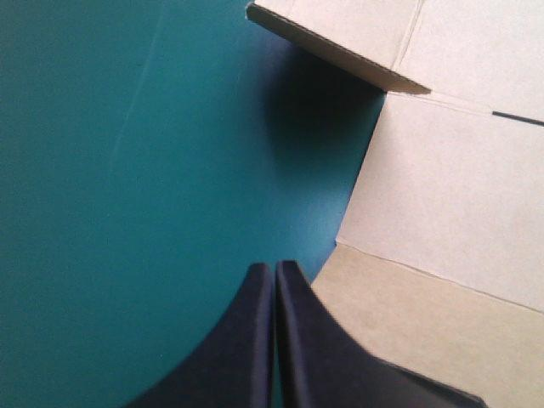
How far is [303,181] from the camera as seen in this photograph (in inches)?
9.29

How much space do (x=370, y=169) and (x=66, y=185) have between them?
184mm

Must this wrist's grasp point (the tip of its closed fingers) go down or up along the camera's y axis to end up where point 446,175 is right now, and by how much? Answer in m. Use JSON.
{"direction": "up", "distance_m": 0.035}

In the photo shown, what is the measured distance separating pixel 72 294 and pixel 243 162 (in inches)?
4.74

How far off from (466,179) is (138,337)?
0.621 feet

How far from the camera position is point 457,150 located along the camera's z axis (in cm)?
22.7

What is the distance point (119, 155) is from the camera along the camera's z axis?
0.263 meters

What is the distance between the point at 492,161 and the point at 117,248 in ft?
0.689

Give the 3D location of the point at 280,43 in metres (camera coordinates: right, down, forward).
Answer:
(0.008, -0.090, 0.271)

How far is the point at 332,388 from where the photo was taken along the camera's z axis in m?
0.062

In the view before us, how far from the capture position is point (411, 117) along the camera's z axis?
239 mm

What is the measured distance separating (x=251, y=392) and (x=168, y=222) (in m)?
0.188

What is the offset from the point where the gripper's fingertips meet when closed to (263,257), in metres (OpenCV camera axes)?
(-0.004, 0.008, 0.104)

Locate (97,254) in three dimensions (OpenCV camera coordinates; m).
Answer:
(-0.098, 0.041, 0.242)

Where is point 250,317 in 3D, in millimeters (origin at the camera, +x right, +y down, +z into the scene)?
(-4, 28, 86)

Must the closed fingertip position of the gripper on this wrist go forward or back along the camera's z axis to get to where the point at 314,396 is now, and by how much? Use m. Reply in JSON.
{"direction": "back", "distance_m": 0.061}

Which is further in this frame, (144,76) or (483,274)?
(144,76)

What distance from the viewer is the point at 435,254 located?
21.0cm

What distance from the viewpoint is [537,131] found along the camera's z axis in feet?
0.736

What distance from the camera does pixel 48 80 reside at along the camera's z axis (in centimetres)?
29.4

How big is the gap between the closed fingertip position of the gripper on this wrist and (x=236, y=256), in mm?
109

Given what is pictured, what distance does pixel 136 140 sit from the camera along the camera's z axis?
0.265 metres
